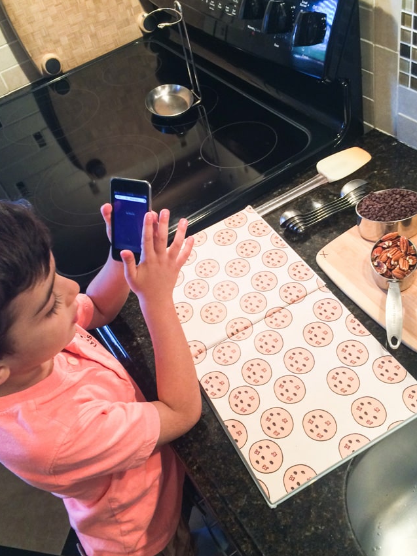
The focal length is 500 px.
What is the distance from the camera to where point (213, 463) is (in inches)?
25.5

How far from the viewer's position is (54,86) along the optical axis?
1.47m

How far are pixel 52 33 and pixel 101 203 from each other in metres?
0.65

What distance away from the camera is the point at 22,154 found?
127cm

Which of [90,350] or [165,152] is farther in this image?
[165,152]

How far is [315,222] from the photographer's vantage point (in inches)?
34.2

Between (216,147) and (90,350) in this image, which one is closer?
(90,350)

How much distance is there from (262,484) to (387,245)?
38cm

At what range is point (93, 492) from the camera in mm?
722

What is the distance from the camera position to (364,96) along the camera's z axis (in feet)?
3.27

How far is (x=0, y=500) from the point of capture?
1582 millimetres

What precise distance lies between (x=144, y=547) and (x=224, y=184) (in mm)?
655

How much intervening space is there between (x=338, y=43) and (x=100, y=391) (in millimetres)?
717

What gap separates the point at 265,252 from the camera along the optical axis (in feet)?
2.83

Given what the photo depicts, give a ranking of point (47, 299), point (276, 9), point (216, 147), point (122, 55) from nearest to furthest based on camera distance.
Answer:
1. point (47, 299)
2. point (276, 9)
3. point (216, 147)
4. point (122, 55)

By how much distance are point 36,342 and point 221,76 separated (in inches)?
37.4

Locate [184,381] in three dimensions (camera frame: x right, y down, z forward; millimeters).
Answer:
(-32, 137, 674)

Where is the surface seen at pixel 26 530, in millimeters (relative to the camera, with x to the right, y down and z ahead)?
(-532, 740, 1508)

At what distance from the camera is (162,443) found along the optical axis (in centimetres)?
67

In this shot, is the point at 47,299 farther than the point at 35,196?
No

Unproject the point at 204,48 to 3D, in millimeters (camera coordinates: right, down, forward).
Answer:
(-10, -607, 1323)

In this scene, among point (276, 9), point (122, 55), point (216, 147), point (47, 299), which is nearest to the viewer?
point (47, 299)

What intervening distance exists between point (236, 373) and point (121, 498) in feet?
0.80
